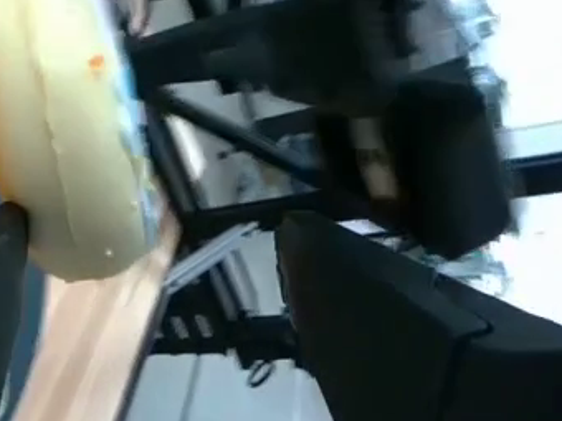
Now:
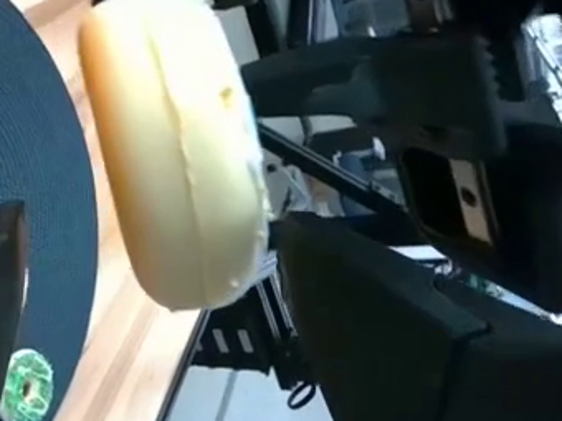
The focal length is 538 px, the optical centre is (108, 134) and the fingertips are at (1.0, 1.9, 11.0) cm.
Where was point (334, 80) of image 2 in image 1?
[228, 43]
